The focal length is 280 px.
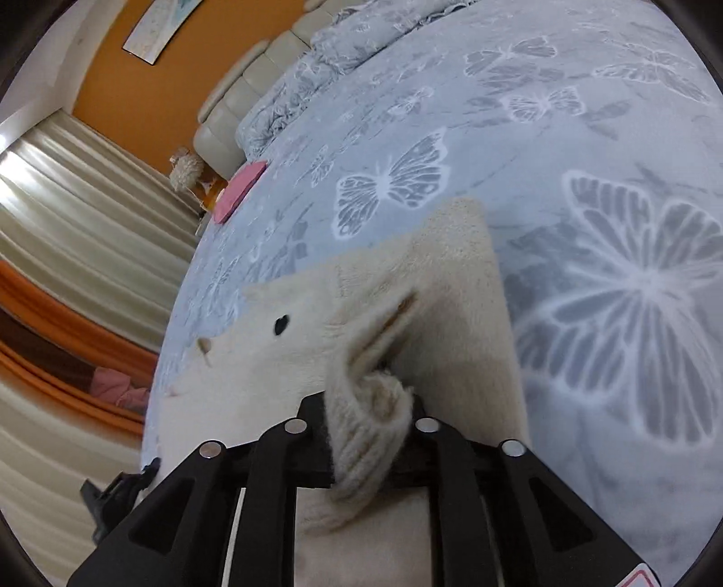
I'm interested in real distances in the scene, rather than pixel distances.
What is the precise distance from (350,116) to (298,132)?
1.083 ft

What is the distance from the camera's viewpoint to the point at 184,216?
1726 millimetres

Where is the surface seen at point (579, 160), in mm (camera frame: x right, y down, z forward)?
(124, -82, 109)

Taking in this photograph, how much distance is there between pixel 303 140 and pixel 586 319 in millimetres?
669

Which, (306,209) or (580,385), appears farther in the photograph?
(306,209)

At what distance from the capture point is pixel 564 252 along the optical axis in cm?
10.2

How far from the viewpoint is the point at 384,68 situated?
50.9cm

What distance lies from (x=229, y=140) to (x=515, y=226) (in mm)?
1658

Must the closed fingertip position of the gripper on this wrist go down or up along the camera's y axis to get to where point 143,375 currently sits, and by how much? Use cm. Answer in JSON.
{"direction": "down", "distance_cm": 33.2}

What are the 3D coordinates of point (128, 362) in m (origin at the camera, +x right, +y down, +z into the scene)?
(-1.207, 0.304, 1.035)

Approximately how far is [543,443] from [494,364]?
38 millimetres

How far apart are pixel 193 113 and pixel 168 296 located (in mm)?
1234

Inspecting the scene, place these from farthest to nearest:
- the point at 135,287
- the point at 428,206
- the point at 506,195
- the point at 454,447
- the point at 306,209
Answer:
the point at 135,287, the point at 306,209, the point at 428,206, the point at 506,195, the point at 454,447

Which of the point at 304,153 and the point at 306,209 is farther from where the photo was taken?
the point at 304,153

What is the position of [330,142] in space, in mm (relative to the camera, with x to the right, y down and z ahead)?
(-55, -269, 411)

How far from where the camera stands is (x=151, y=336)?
117.7 centimetres

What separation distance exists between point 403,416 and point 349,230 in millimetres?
179

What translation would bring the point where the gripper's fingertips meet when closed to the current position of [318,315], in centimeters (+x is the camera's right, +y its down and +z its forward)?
(-3.1, -2.8, 5.4)

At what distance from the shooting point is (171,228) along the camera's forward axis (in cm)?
156.4

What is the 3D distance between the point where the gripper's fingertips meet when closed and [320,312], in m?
0.069

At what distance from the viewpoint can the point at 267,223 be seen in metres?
0.413

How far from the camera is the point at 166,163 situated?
155.0 cm

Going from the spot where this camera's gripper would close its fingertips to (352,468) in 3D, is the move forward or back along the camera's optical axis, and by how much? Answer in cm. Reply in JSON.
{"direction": "back", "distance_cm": 6.3}

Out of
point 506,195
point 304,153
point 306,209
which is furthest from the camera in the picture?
point 304,153

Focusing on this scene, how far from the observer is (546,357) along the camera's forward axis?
3.61 inches

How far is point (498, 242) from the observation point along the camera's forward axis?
0.129 metres

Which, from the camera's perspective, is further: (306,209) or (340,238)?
(306,209)
